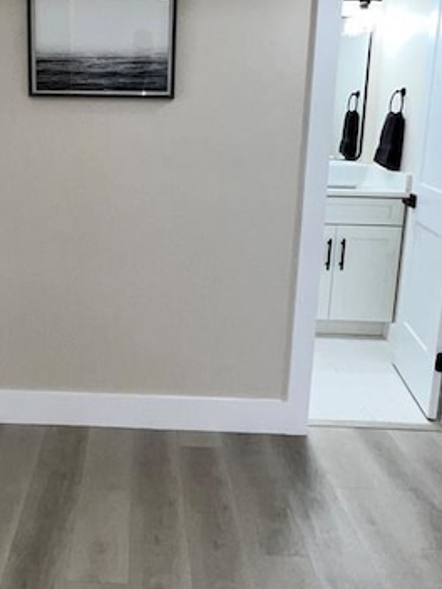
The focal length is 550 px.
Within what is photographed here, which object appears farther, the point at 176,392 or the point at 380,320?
the point at 380,320

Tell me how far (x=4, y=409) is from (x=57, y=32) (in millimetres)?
1631

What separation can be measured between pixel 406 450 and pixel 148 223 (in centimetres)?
145

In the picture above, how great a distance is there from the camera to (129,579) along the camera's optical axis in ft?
5.76

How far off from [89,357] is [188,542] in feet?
2.75

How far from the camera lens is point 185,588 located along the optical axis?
176cm

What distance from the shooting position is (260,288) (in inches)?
95.3

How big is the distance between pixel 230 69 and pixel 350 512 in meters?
1.69

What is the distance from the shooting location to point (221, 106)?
215cm

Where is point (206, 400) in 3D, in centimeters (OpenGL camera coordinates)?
(-9, -44, -253)

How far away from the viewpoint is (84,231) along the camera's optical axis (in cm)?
222

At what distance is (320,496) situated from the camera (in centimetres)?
227

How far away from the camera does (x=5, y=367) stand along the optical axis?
2.36 meters

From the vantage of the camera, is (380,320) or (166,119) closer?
(166,119)

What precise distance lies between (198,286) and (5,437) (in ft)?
3.42

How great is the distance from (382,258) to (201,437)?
1.65m

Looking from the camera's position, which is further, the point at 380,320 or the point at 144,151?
the point at 380,320

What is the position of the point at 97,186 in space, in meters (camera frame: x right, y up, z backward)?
(-0.52, 0.46, -2.17)

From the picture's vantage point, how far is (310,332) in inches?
97.4

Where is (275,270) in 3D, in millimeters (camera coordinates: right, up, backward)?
(201, 127, -2403)

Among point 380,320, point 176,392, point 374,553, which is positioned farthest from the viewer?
point 380,320

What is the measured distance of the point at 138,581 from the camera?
69.1 inches

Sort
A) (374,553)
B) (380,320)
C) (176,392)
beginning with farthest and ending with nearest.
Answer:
(380,320), (176,392), (374,553)
